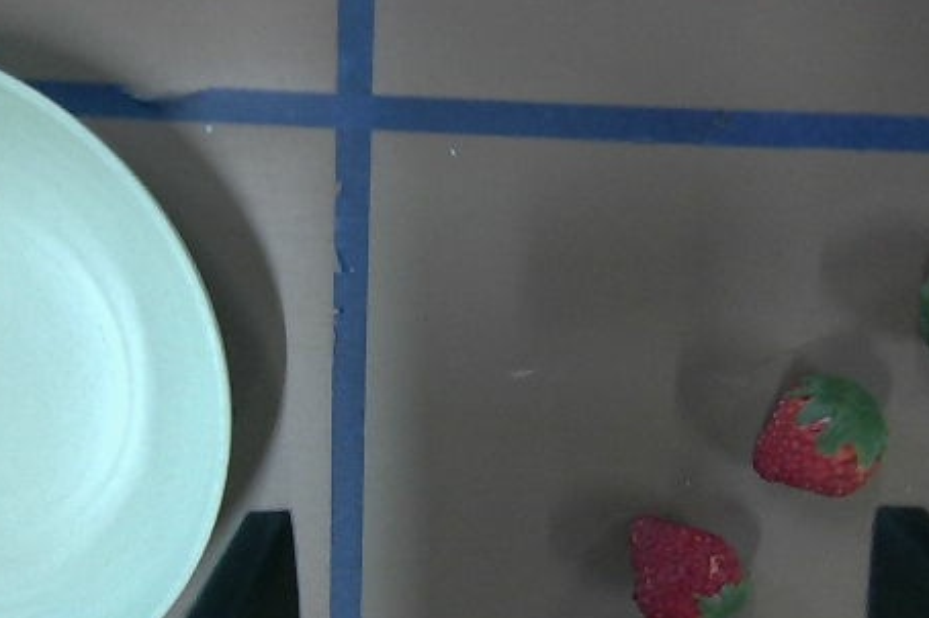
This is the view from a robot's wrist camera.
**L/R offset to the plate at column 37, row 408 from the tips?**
Best guess: 0.151 m to the left.

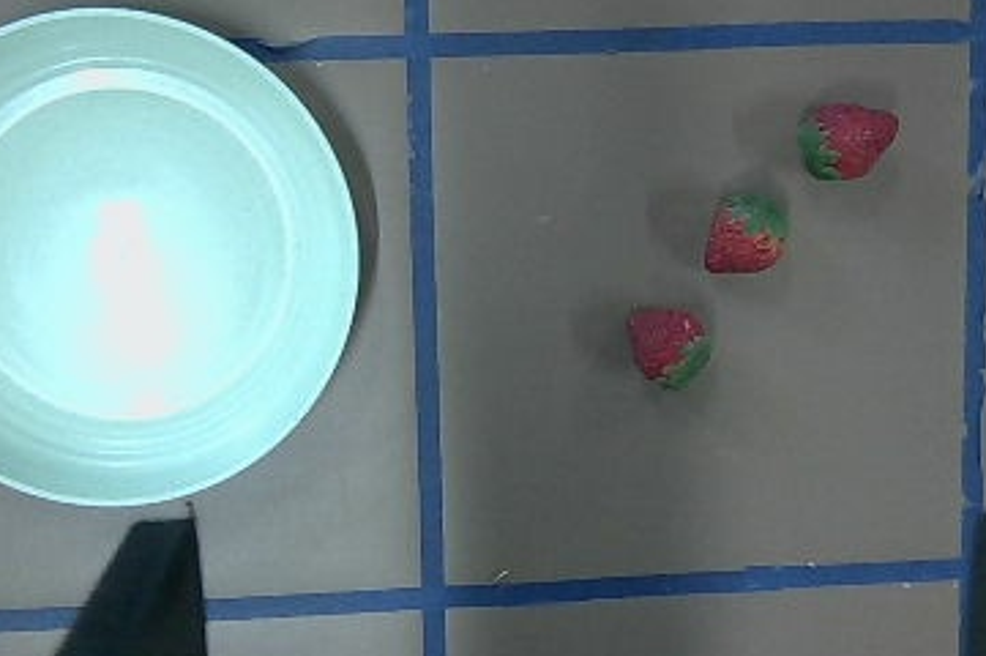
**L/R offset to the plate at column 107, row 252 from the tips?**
Best guess: 0.175 m to the left.

